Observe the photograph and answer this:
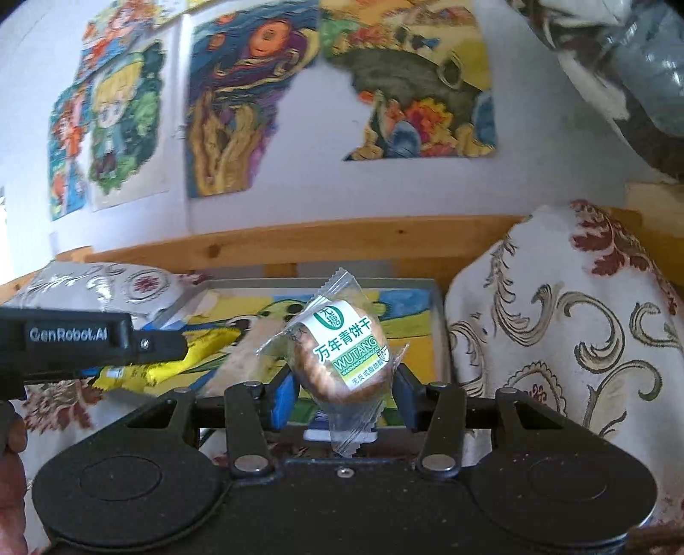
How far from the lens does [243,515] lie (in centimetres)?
4.0

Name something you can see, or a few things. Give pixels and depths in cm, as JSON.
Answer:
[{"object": "wrapped round biscuit", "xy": [342, 359], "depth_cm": 12.9}]

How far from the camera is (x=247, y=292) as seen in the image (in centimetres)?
47.7

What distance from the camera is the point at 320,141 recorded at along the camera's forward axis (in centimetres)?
46.5

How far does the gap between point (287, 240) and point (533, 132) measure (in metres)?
0.428

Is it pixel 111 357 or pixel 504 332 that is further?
pixel 504 332

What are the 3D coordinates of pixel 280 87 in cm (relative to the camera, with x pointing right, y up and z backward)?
(-10.8, 34.3, -44.3)

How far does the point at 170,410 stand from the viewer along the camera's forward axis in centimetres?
7.8

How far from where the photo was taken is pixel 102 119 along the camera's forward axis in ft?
1.636

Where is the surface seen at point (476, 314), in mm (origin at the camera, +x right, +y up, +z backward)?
(125, -19, -290)

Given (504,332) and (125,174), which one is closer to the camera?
(504,332)

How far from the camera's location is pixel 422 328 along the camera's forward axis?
1.209ft

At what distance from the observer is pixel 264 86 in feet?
1.459

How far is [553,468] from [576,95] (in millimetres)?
598

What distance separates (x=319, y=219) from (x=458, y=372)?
0.346 metres

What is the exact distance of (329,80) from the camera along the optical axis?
42.9cm

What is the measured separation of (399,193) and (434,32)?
0.960ft
